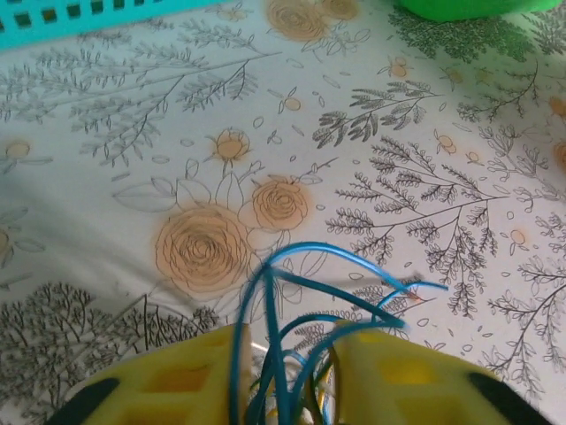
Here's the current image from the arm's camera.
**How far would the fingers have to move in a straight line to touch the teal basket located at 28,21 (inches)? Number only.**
6.9

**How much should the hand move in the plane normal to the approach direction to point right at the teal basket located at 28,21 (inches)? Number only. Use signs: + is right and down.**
-4.6, -3.2

